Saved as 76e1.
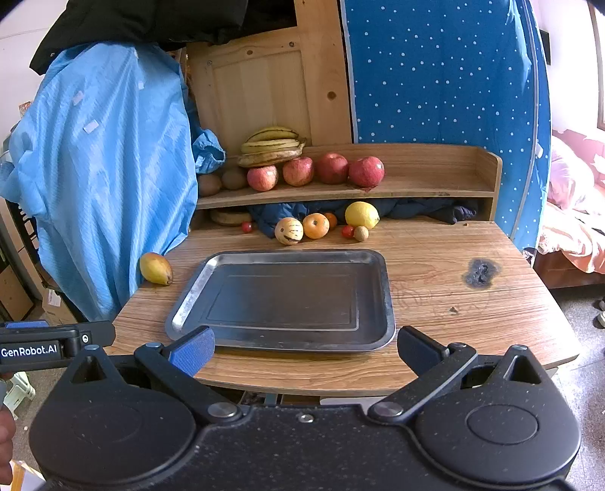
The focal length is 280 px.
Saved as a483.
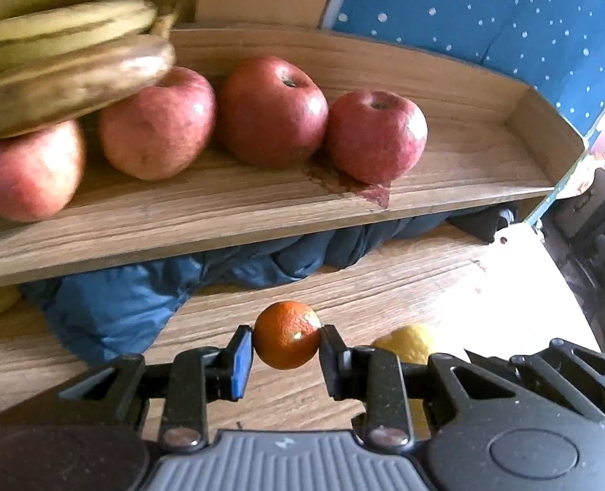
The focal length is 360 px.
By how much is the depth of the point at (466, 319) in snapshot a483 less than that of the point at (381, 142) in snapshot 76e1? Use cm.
28.4 centimeters
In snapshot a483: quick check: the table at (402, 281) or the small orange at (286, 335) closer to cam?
the small orange
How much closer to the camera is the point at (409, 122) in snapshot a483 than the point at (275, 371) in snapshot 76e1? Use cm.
10.0 centimeters
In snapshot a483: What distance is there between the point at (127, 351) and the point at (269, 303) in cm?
10.2 centimeters
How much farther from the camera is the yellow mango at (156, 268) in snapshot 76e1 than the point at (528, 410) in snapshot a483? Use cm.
37.4 centimeters
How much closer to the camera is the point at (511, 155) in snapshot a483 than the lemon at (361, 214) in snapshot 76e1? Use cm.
16.5 centimeters
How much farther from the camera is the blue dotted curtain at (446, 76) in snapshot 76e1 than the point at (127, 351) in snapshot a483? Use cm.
25.5 centimeters
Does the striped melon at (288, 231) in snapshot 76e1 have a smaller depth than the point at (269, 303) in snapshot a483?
no
